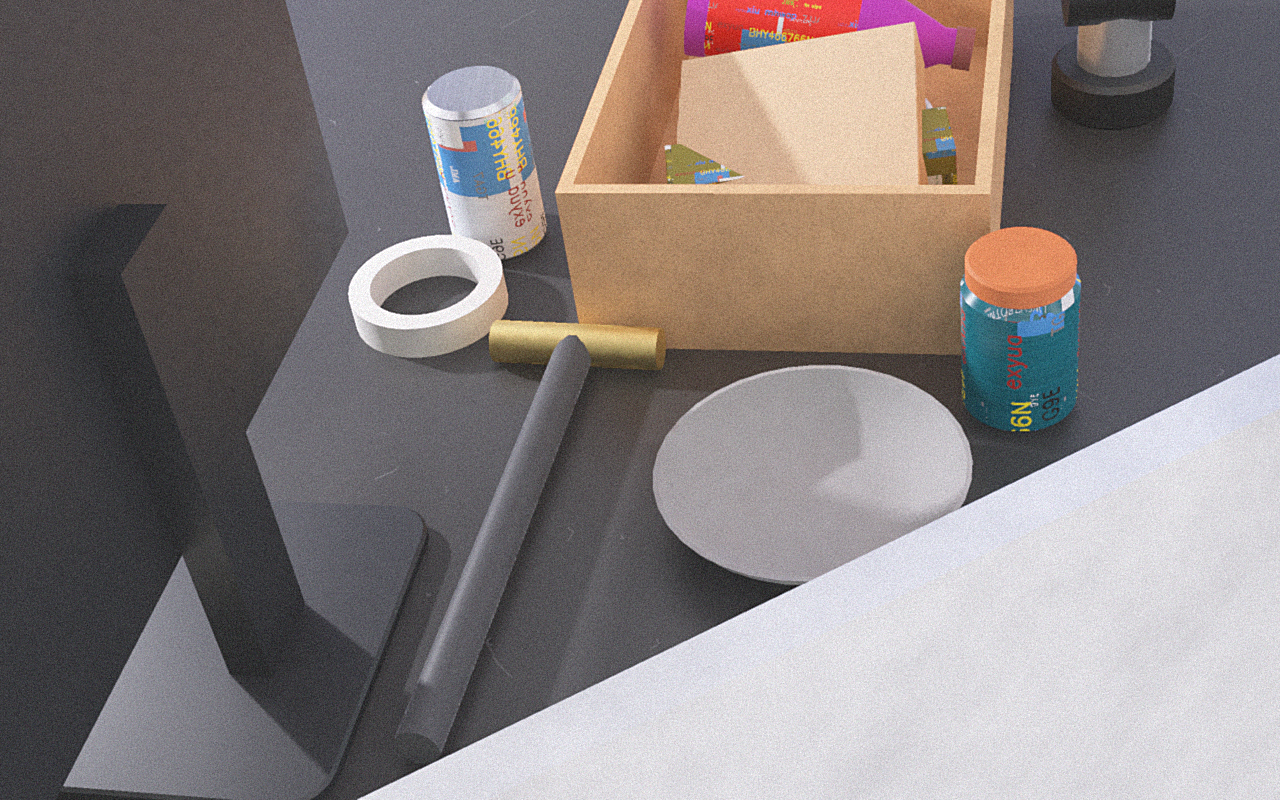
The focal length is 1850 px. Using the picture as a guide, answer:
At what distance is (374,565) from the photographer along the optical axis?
1051 mm

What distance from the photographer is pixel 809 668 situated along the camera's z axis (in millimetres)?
537

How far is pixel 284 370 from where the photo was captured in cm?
121.8

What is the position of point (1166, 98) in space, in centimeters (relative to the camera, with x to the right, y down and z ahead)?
(37.3, -21.4, 130.9)

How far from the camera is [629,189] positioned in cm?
111.4

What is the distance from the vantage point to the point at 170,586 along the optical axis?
105.8 cm

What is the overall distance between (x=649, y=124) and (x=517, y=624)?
0.455 metres

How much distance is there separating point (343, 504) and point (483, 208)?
256mm

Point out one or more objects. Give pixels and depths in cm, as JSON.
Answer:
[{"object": "bowl", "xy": [809, 470], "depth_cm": 107.5}]

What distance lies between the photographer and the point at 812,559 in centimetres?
101.9

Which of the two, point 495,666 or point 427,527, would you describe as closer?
point 495,666

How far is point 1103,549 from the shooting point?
1.887 ft

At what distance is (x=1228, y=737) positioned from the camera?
67.8 cm

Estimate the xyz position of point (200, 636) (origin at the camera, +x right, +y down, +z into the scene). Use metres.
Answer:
(-0.244, 0.131, 1.024)

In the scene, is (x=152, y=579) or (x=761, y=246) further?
(x=761, y=246)

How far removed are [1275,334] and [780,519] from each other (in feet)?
1.094

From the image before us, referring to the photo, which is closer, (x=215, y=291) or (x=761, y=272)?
(x=215, y=291)

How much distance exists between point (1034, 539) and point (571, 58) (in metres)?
1.002
